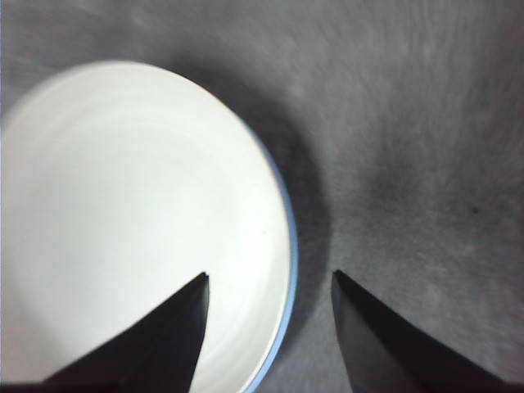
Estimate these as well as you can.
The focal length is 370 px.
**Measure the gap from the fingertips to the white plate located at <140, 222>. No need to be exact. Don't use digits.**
thirteen centimetres

